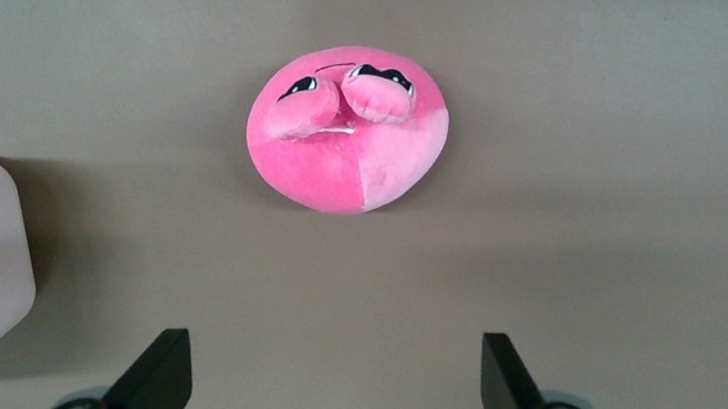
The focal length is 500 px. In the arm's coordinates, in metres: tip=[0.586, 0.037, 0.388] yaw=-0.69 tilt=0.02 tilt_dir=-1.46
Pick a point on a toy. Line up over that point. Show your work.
Toy: pixel (348, 131)
Spot straight below the gripper: (354, 195)
Offset right in the picture: about -0.004 m
Offset up in the picture: about 0.055 m
Picture right, in the arm's axes = (cos(yaw), sin(yaw)) = (cos(-0.69), sin(-0.69)) = (0.771, -0.637)
Picture up, in the arm's axes = (-sin(yaw), cos(yaw)) = (0.637, 0.771)
Move = offset right * picture right + offset up * picture up = -0.004 * (0.771, -0.637) + 0.055 * (0.637, 0.771) = (0.032, 0.045) m
Goal = tip + move = (0.586, 0.037) + (0.032, 0.045) = (0.618, 0.082) m
Length of the move = sqrt(0.032^2 + 0.045^2) = 0.055 m
Already lined up (within 0.02 m)? 0.055 >= 0.02, so no
